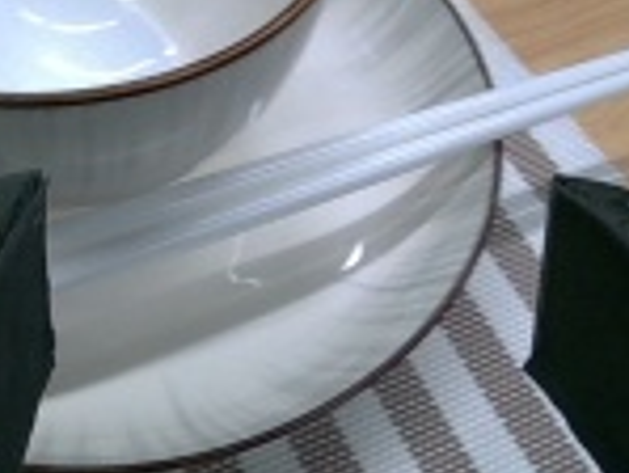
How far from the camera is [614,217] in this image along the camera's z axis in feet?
0.306

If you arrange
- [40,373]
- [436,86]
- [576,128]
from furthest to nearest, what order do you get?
[576,128] → [436,86] → [40,373]

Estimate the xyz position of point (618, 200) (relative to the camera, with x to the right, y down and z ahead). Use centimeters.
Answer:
(3.0, -0.4, 9.7)

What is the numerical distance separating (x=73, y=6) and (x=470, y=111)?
0.292ft

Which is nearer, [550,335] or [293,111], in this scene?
[550,335]

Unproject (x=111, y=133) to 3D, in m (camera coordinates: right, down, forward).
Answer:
(-0.032, -0.016, 0.143)

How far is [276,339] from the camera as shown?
192mm

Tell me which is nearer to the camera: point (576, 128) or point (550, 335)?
point (550, 335)

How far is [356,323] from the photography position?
190 mm

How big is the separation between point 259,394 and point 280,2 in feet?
0.292

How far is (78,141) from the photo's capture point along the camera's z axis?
0.462 ft

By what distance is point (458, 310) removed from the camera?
21.8 cm

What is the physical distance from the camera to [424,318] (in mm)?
176

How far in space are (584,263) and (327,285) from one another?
11.0 centimetres

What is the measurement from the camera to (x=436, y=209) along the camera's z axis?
20.6 cm

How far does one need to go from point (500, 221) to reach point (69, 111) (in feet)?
0.429

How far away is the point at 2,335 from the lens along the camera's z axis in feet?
0.264

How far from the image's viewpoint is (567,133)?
25.7 centimetres

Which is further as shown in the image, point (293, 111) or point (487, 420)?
point (293, 111)

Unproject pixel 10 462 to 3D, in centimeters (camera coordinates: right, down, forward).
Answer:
(-2.8, 2.1, 8.4)

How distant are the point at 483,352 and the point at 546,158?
2.55 inches

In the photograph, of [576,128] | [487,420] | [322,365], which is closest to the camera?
[322,365]

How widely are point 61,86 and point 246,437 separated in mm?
82
